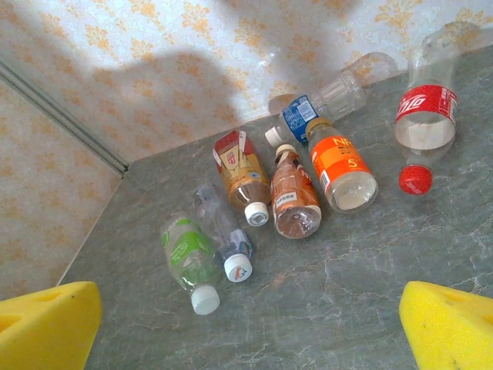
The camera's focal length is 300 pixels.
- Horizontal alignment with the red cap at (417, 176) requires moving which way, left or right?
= right
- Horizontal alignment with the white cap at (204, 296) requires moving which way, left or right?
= left
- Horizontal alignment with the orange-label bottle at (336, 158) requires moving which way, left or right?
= right
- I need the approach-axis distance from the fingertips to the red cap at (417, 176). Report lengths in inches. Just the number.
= 8.2
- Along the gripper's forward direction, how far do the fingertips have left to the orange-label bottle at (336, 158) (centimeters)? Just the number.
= 26.3
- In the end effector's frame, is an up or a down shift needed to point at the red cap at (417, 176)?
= down
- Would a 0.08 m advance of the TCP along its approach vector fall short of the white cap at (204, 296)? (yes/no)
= yes
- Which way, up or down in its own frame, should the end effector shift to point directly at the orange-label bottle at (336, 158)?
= down
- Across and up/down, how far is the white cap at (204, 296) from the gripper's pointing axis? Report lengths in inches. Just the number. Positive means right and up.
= [-2.1, -8.2]
